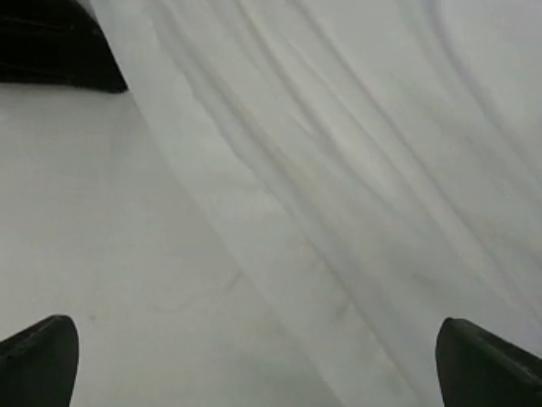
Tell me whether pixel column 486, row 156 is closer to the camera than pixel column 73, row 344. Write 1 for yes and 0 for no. 0
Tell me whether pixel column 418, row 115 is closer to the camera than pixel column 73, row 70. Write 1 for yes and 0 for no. 1
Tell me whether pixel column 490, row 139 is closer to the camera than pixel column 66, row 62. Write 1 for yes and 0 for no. 1
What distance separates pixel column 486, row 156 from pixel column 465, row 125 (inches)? 0.5 inches
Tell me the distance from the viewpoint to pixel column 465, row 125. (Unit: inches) 8.1 inches
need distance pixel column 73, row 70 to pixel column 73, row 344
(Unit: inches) 7.1 inches
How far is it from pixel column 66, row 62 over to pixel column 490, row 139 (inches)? 7.6 inches
